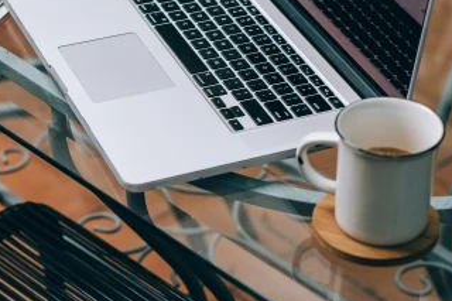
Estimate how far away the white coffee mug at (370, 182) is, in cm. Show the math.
Endpoints: (376, 98), (376, 248)
Physical size ≈ 14.2 cm
Size in the image = 248 − 98 = 150 px
Focal length ≈ 1200 px
Distance from the camera = focal length × physical size ÷ size in the image = 1200 × 14.2 ÷ 150 = 113.6 cm
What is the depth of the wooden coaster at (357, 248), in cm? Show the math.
Endpoints: (311, 226), (438, 240)
Physical size ≈ 12.4 cm
Size in the image = √((438 − 311)² + (240 − 226)²) = 128 px
Distance from the camera = focal length × physical size ÷ size in the image = 1200 × 12.4 ÷ 128 = 116.2 cm
